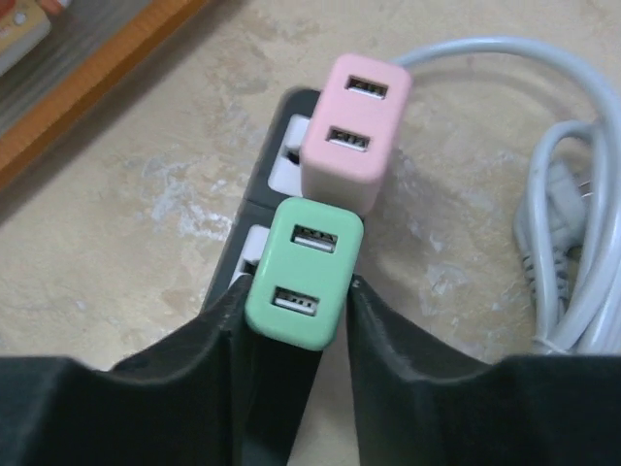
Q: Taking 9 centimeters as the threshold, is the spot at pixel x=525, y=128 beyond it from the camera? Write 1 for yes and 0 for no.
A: 1
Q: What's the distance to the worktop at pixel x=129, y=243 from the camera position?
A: 21.6 centimeters
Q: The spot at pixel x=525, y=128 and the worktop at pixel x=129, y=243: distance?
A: 20.1 centimeters
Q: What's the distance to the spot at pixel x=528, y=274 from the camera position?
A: 17.1 centimeters
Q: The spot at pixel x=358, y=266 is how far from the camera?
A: 19.1 centimeters
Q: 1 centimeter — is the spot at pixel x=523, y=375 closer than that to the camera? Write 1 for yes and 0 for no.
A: 0
